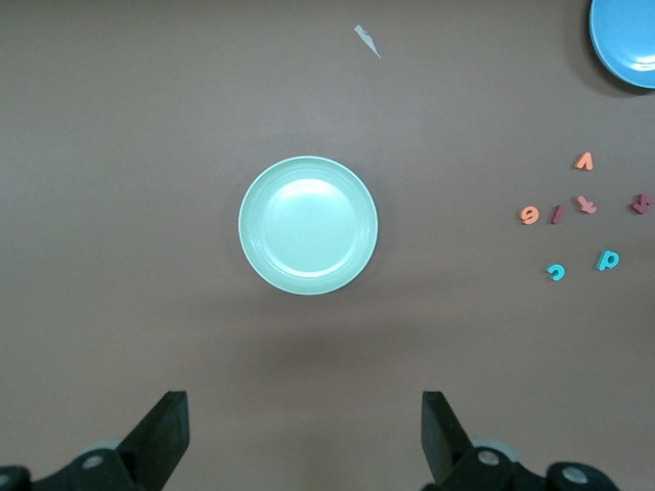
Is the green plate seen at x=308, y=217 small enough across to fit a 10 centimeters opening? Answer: No
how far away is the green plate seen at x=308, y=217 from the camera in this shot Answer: I'd estimate 57.9 centimeters.
